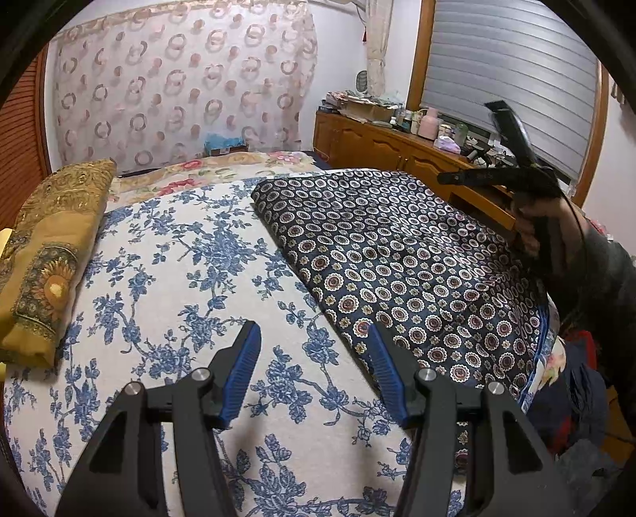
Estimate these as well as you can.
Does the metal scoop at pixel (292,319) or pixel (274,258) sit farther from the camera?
No metal scoop visible.

Find a curtain. Give the pixel, then the depth in mm.
(183,87), 1297mm

How much distance separates the camera from pixel (339,198)?
316mm.

